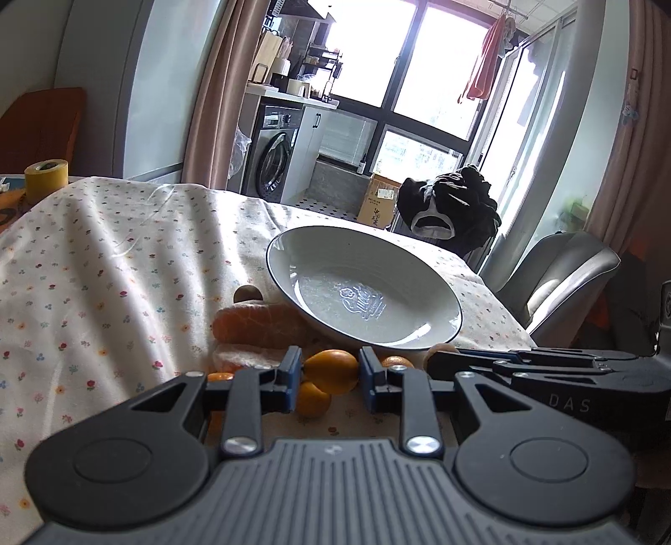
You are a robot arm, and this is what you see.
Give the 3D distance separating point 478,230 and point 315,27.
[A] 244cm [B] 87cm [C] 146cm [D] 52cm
A
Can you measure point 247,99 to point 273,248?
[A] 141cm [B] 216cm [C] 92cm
A
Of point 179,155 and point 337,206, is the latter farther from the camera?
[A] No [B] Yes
B
